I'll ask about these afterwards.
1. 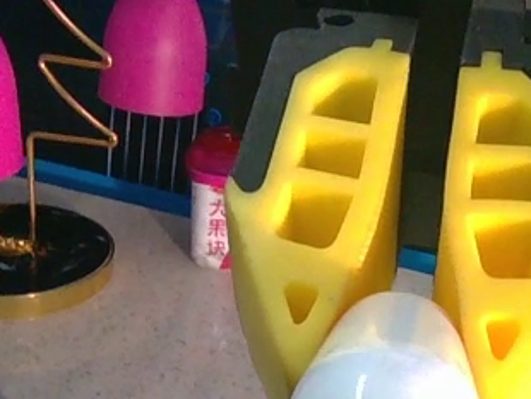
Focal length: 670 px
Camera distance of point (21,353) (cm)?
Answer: 49 cm
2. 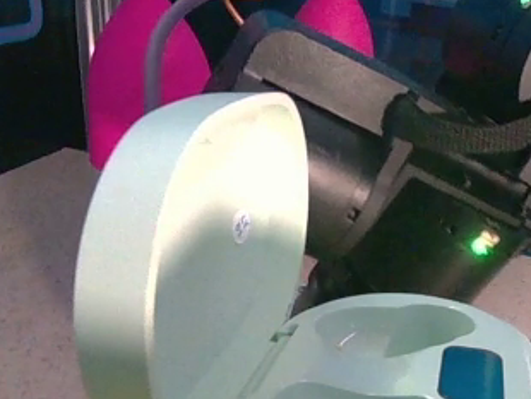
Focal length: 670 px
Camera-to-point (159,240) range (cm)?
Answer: 6 cm
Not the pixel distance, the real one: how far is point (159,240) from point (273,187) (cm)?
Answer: 4 cm
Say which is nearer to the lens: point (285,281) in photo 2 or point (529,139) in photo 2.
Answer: point (285,281) in photo 2
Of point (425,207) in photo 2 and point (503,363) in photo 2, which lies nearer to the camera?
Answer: point (503,363) in photo 2
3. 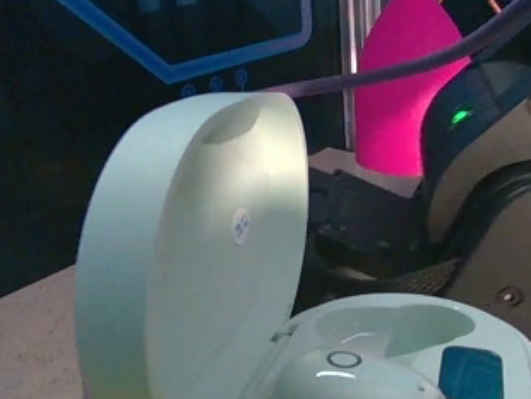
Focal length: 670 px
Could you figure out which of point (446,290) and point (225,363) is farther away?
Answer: point (446,290)
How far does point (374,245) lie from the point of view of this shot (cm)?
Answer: 19 cm
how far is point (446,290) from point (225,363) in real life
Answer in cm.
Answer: 9 cm
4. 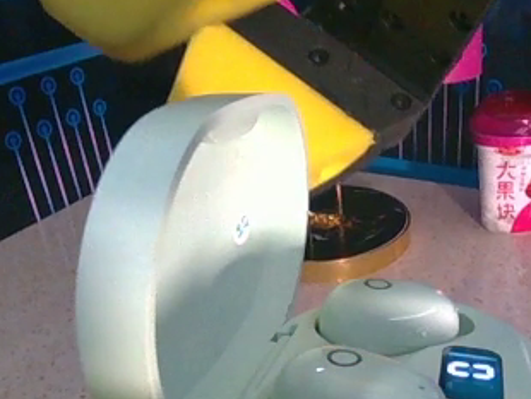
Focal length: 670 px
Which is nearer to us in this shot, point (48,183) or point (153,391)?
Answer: point (153,391)
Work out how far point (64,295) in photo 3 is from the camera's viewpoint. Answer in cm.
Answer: 62 cm
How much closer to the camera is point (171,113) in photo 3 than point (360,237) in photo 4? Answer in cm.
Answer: 49 cm
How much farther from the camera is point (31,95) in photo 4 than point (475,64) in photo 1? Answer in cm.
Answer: 59 cm
